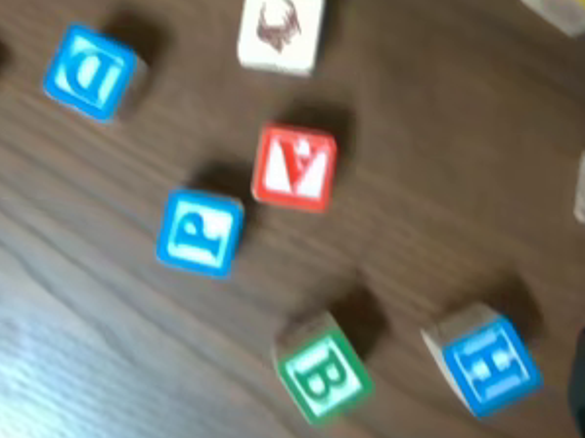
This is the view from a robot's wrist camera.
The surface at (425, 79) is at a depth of 28 cm.
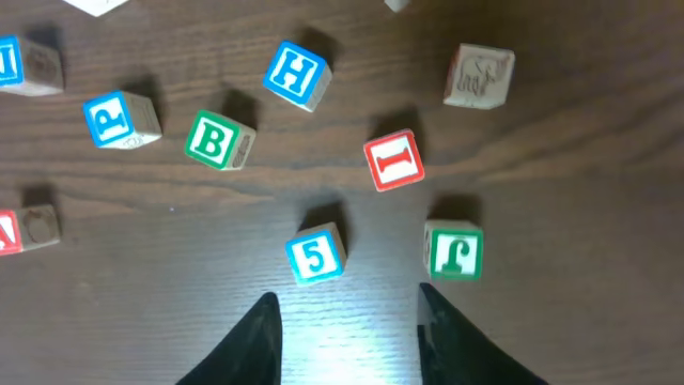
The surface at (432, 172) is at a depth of 23 cm.
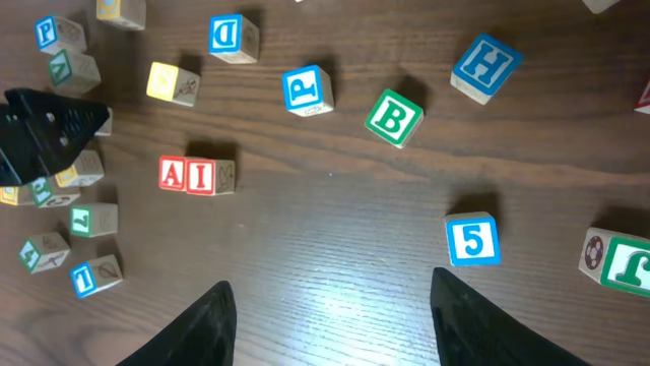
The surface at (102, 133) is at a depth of 34 cm.
